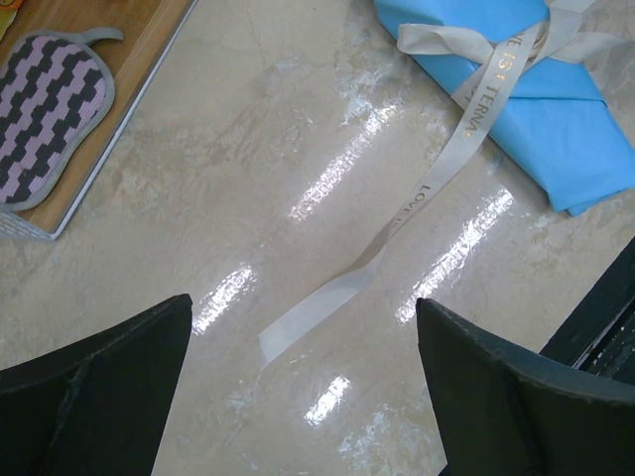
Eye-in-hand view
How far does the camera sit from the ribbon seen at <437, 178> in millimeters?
Roughly 350 mm.
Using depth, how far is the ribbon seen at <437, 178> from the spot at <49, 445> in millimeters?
Estimated: 332 mm.
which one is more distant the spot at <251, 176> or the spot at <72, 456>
It would be the spot at <251, 176>.
